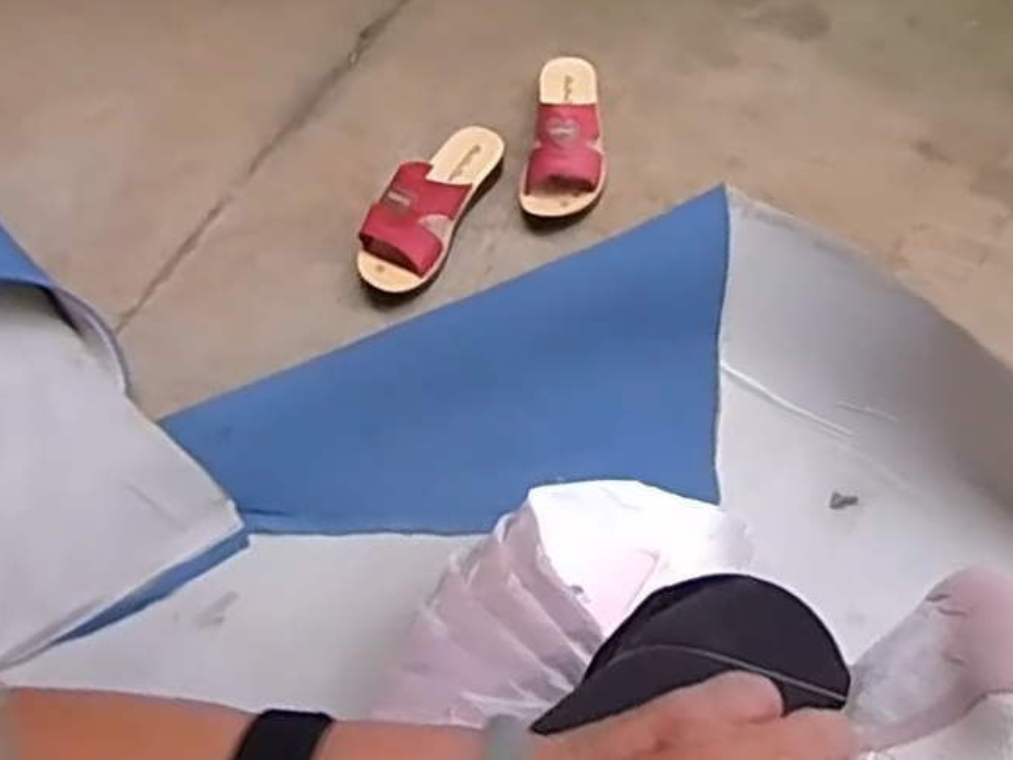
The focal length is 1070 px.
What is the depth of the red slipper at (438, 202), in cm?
110.8
